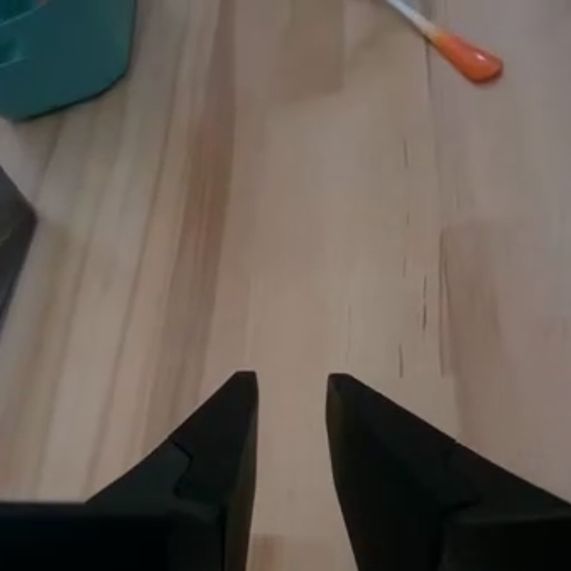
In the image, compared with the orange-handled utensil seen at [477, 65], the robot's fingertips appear lower.
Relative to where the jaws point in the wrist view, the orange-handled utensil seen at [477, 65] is 3in up.
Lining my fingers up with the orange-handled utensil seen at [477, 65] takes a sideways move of 4in to the right.
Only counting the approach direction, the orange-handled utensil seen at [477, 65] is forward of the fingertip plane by 9in.
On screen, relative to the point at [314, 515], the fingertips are higher.
